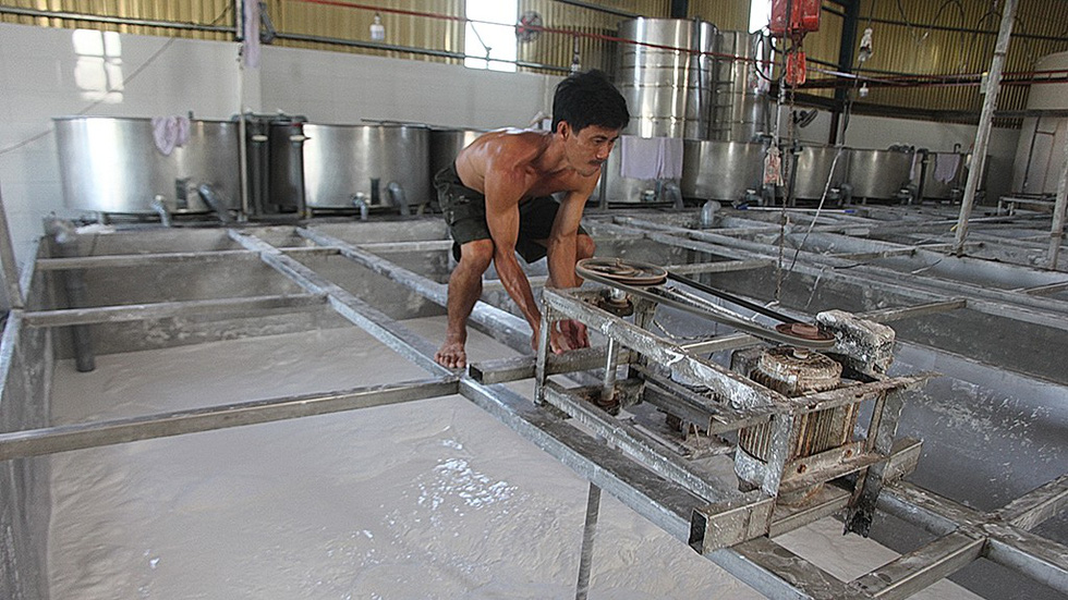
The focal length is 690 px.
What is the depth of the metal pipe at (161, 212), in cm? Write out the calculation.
Edges: (154, 196), (171, 225)
Real size ≈ 21.7 cm
Size in pixels = √((171 − 154)² + (225 − 196)²) = 34 px
Depth = focal length × real size ÷ size in pixels = 690 × 21.7 ÷ 34 = 440.4 cm
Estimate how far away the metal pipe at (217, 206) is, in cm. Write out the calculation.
Edges: (199, 183), (231, 222)
Real size ≈ 33.1 cm
Size in pixels = √((231 − 199)² + (222 − 183)²) = 50 px
Depth = focal length × real size ÷ size in pixels = 690 × 33.1 ÷ 50 = 456.8 cm
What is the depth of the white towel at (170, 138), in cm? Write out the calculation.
Edges: (169, 116), (169, 156)
Real size ≈ 25.0 cm
Size in pixels = 156 − 116 = 40 px
Depth = focal length × real size ÷ size in pixels = 690 × 25.0 ÷ 40 = 431.2 cm
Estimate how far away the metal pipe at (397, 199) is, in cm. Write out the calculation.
Edges: (392, 181), (405, 216)
Real size ≈ 28.1 cm
Size in pixels = √((405 − 392)² + (216 − 181)²) = 37 px
Depth = focal length × real size ÷ size in pixels = 690 × 28.1 ÷ 37 = 524.0 cm
